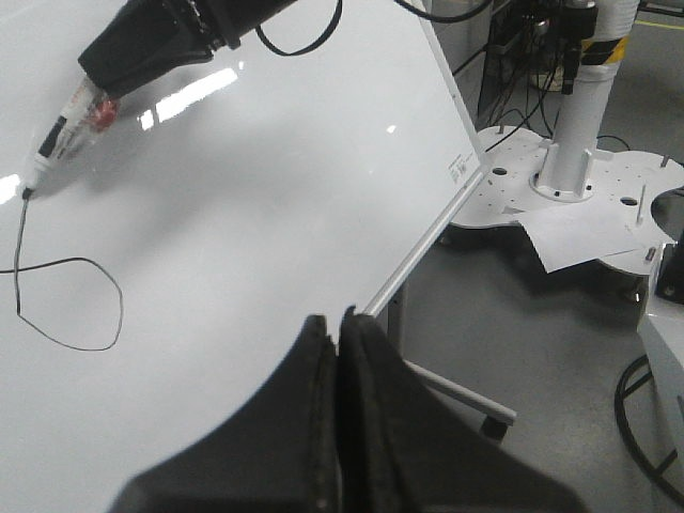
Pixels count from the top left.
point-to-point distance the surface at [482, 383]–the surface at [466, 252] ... 560 mm
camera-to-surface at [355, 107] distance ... 582 mm
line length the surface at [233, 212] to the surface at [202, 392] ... 150 mm
